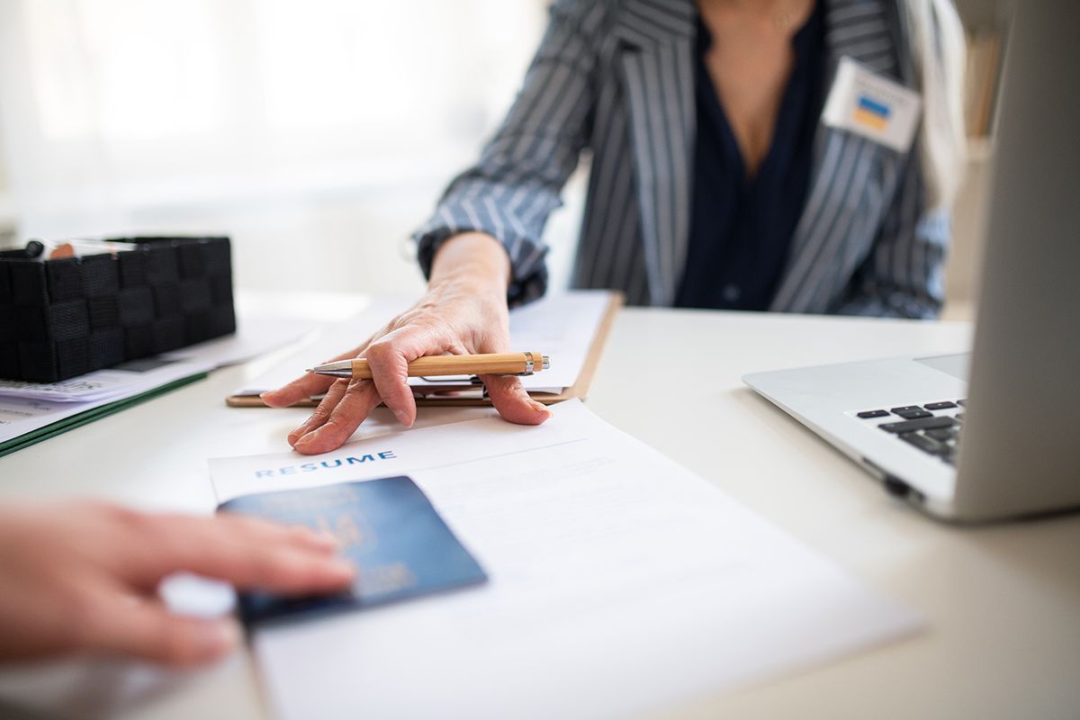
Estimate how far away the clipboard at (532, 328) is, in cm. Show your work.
Edge pixels: (224, 401), (606, 343)
Actual span across the line of sight ≈ 31.9 cm
Span in pixels = √((606 − 224)² + (401 − 343)²) = 386 px
Focal length ≈ 800 px
Distance = focal length × actual span / span in pixels = 800 × 31.9 / 386 = 66.1 cm
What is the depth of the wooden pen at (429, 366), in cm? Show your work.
Edge pixels: (310, 373), (550, 362)
Actual span across the line of sight ≈ 18.0 cm
Span in pixels = √((550 − 310)² + (373 − 362)²) = 240 px
Distance = focal length × actual span / span in pixels = 800 × 18.0 / 240 = 60.0 cm
